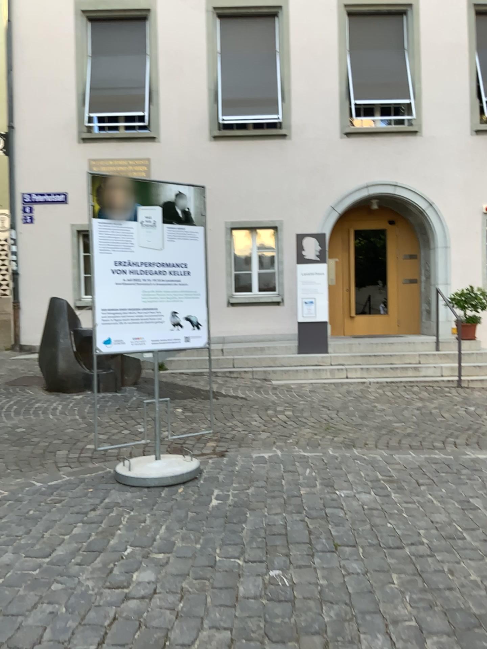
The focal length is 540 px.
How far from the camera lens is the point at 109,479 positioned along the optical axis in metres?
3.88

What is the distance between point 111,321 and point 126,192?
97 centimetres

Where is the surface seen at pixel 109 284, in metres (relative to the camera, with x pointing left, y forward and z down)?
(0.97, 3.93, -0.24)

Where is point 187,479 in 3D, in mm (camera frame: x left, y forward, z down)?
(399, 3953, 1180)

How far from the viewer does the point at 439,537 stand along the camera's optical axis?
299cm

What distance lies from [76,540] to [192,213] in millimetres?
2467

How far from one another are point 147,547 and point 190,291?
2.01m

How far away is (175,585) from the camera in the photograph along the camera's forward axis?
243 cm

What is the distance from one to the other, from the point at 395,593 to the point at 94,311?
104 inches

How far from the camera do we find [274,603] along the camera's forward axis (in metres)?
2.29

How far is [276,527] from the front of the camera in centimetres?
309

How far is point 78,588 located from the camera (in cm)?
240

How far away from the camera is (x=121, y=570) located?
2564 mm

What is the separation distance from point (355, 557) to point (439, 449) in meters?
2.51

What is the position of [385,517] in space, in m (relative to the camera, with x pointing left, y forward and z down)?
(-0.86, 3.26, 1.20)

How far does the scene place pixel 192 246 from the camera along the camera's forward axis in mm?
4246

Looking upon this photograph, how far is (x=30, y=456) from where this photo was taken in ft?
14.5
